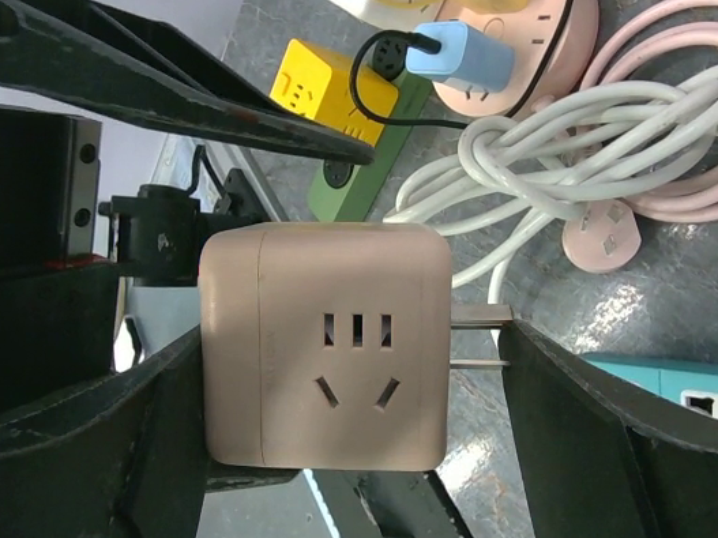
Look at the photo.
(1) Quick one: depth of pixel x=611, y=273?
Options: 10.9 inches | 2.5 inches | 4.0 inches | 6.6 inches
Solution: 10.9 inches
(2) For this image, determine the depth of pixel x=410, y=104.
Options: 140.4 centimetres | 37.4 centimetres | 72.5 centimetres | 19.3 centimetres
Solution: 37.4 centimetres
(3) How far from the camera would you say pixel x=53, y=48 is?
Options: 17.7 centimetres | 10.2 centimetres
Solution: 10.2 centimetres
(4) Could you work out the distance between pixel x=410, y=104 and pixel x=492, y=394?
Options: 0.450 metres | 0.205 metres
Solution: 0.205 metres
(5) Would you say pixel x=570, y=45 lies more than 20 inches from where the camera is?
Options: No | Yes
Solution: No
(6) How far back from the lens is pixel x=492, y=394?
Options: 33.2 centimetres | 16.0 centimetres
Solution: 33.2 centimetres
